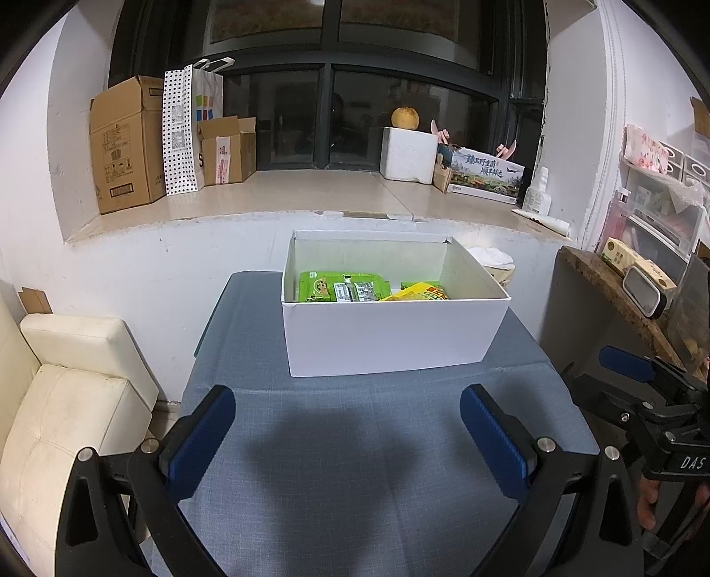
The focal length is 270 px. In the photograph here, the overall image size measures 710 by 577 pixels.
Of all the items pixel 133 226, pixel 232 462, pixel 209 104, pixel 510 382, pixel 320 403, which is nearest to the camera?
pixel 232 462

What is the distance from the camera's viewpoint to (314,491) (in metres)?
0.223

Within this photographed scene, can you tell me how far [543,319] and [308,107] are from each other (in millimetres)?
1093

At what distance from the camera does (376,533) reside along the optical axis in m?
0.190

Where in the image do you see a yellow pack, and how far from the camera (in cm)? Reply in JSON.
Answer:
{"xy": [420, 292], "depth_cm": 45.2}

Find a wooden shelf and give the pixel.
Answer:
(621,298)

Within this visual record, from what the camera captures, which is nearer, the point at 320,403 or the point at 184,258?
the point at 320,403

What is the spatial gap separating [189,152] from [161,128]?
12.8cm

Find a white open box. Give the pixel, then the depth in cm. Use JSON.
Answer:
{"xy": [386, 337], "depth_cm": 31.3}

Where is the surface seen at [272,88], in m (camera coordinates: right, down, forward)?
(-0.277, -0.785, 0.714)

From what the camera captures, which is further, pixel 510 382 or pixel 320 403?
pixel 510 382

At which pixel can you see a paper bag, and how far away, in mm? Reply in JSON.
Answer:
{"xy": [191, 129], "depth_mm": 532}

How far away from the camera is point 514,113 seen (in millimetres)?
742

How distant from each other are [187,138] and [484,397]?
2.743ft

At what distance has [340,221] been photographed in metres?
0.504

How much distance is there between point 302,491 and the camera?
0.222 m

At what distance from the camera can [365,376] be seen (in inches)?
13.78

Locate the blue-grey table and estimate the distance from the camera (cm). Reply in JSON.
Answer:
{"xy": [355, 466], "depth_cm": 25.0}

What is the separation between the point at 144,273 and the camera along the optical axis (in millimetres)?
504

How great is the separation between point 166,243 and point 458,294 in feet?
1.935

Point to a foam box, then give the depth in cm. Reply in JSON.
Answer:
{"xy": [408, 153], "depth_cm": 75.1}

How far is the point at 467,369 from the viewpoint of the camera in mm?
366

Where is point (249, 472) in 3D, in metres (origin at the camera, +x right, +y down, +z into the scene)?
(-0.104, 0.170, 0.231)
